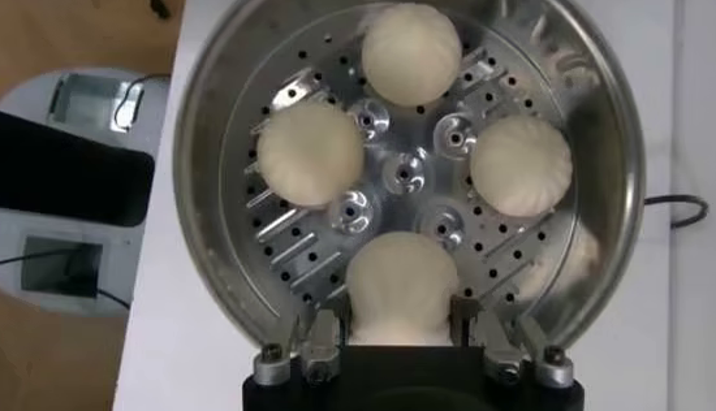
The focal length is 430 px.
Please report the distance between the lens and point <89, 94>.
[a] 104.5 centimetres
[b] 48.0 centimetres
a
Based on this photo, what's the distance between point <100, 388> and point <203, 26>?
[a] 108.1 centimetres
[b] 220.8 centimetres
a
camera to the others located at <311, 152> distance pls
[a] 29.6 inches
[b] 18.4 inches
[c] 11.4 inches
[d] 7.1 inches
c
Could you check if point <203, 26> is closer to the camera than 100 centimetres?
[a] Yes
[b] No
a
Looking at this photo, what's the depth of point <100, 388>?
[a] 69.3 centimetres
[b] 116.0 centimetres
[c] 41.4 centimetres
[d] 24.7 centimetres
b
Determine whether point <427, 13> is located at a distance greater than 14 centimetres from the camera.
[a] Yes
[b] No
a
